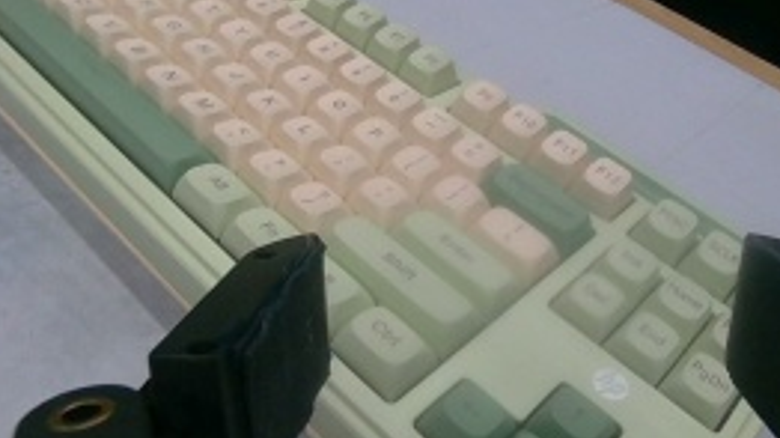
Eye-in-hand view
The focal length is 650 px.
(1) What's the actual width across the Ctrl key at 385,353? Answer in inches.
Solution: 0.9
(2) checking depth order, the Ctrl key at 385,353 or the keyboard nearer the camera?
Solution: Ctrl key
